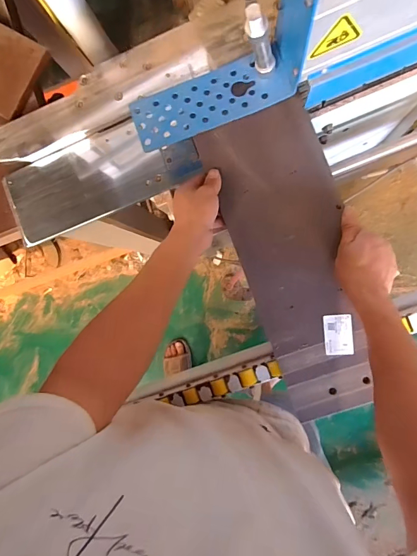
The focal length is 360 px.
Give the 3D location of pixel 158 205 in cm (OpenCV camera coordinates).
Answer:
(-8.9, -13.0, 63.8)

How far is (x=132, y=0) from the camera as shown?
1.564 m

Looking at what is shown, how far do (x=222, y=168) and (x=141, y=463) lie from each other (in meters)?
0.423

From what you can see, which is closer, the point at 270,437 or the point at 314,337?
the point at 270,437

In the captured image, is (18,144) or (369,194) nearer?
(18,144)

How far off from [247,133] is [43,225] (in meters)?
0.385

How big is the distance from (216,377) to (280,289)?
184mm

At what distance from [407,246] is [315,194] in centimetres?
103.2

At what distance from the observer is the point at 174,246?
1.584ft

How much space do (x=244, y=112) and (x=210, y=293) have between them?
100.3 cm

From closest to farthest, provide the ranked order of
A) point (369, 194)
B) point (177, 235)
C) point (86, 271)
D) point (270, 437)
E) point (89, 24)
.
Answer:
point (270, 437) → point (177, 235) → point (89, 24) → point (369, 194) → point (86, 271)

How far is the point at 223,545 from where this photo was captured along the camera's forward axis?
25.1 cm

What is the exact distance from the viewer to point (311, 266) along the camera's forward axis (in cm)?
54.2

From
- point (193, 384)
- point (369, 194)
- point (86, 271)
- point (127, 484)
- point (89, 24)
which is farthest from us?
point (86, 271)

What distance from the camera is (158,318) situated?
0.465 meters

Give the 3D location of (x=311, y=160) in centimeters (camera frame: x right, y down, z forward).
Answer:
(15.8, -18.1, 54.5)

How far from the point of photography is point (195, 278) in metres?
1.479

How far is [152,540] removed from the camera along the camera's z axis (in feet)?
0.810

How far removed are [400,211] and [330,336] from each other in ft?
3.419

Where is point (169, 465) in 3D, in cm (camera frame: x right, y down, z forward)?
(-3.7, 17.9, 33.8)

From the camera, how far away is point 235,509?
0.298 m

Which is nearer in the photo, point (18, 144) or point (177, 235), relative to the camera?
point (177, 235)

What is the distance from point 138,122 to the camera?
52.6 cm
